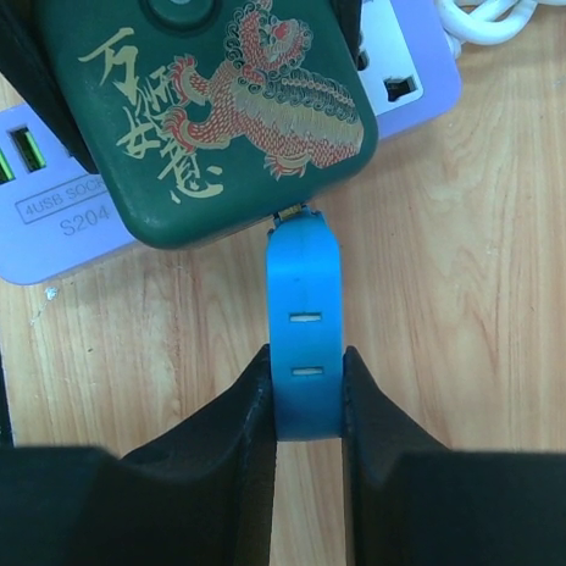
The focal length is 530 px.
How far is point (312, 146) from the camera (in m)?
0.106
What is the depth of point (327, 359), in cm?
11.8
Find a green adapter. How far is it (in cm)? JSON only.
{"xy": [211, 84], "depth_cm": 10.1}
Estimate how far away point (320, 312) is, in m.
0.117
